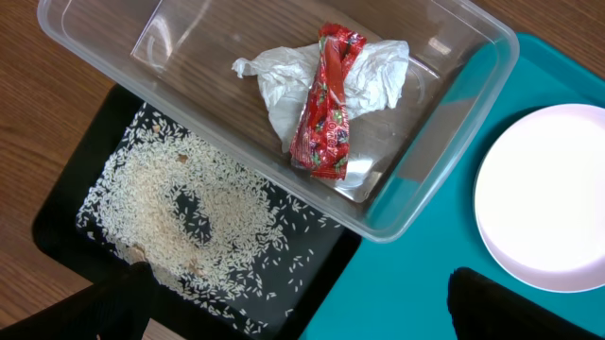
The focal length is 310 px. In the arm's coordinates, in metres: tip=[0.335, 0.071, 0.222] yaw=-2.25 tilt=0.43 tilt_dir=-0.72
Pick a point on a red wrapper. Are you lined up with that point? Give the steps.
Red wrapper: pixel (319, 142)
Where the gripper would land: (299, 198)
Error right in the image ≈ 0.017 m
Error up in the image ≈ 0.055 m
Image right, in the arm's axes = (cos(yaw), sin(yaw)) = (cos(-2.25), sin(-2.25)) = (-0.628, -0.778)
Image up, in the arm's axes = (-sin(yaw), cos(yaw)) = (0.778, -0.628)
Move = error right · image right + error up · image up = 0.017 · (-0.628, -0.778) + 0.055 · (0.778, -0.628) = (0.032, -0.048) m
Goal = tip + move = (0.335, 0.071) + (0.032, -0.048) = (0.367, 0.023) m
Distance to move = √(0.032² + (-0.048)²) = 0.058 m
Lined up (within 0.02 m)? 0.058 ≥ 0.02, so no
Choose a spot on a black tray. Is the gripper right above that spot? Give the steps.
Black tray: pixel (61, 242)
Where the gripper would land: (299, 198)
Error right in the image ≈ -0.240 m
Error up in the image ≈ -0.045 m
Image right, in the arm's axes = (cos(yaw), sin(yaw)) = (cos(-2.25), sin(-2.25)) = (-0.628, -0.778)
Image up, in the arm's axes = (-sin(yaw), cos(yaw)) = (0.778, -0.628)
Move = error right · image right + error up · image up = -0.240 · (-0.628, -0.778) + (-0.045) · (0.778, -0.628) = (0.116, 0.215) m
Goal = tip + move = (0.335, 0.071) + (0.116, 0.215) = (0.451, 0.286) m
Distance to move = √(0.116² + 0.215²) = 0.244 m
Lined up (within 0.02 m)? 0.244 ≥ 0.02, so no
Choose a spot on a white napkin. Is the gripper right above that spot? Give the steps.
White napkin: pixel (285, 66)
Where the gripper would land: (299, 198)
Error right in the image ≈ -0.013 m
Error up in the image ≈ 0.118 m
Image right, in the arm's axes = (cos(yaw), sin(yaw)) = (cos(-2.25), sin(-2.25)) = (-0.628, -0.778)
Image up, in the arm's axes = (-sin(yaw), cos(yaw)) = (0.778, -0.628)
Move = error right · image right + error up · image up = -0.013 · (-0.628, -0.778) + 0.118 · (0.778, -0.628) = (0.100, -0.064) m
Goal = tip + move = (0.335, 0.071) + (0.100, -0.064) = (0.435, 0.007) m
Distance to move = √(0.100² + (-0.064)²) = 0.119 m
Lined up (within 0.02 m)? 0.119 ≥ 0.02, so no
